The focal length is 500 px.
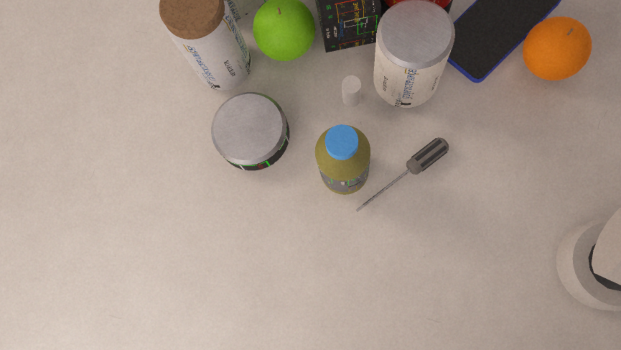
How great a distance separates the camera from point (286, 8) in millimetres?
546

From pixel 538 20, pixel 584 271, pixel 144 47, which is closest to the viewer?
pixel 584 271

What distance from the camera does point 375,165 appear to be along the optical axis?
563mm

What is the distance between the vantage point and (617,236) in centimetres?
42.0

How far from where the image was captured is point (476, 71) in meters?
0.569

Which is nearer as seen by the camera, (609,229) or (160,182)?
(609,229)

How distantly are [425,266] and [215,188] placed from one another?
24.9 cm

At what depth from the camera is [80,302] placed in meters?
0.557

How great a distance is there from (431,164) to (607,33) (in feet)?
0.848

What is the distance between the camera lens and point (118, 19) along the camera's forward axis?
2.091ft

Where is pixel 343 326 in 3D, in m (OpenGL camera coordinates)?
(0.035, -0.159, -0.526)

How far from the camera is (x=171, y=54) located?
61.9 cm

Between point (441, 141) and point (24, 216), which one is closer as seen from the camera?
point (441, 141)

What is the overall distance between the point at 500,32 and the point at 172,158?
408mm

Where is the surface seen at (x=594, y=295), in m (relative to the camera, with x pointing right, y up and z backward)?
(0.272, -0.115, -0.478)

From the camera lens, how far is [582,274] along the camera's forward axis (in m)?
0.484

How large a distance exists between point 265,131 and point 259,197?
0.076 m

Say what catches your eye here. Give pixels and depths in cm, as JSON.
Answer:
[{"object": "bottle", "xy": [343, 159], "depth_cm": 45.8}, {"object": "screwdriver", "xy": [418, 162], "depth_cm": 54.0}, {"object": "can", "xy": [250, 131], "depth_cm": 54.9}, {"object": "cylinder", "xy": [351, 90], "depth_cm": 54.2}]
